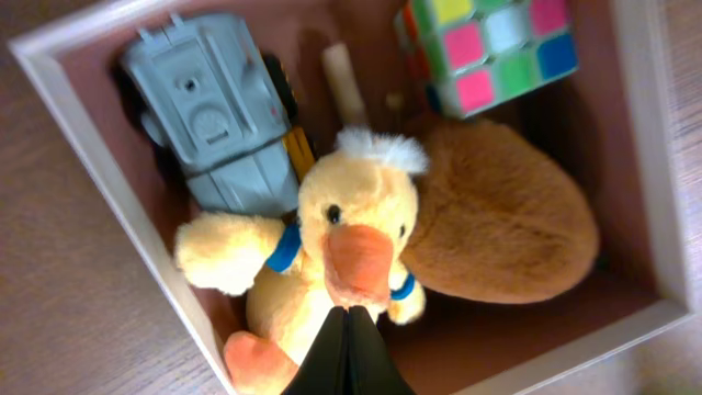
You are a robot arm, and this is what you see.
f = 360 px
Width of the brown plush near 500,248 please. (in inches) Tell me briefly.
Best guess: 2.6 inches.
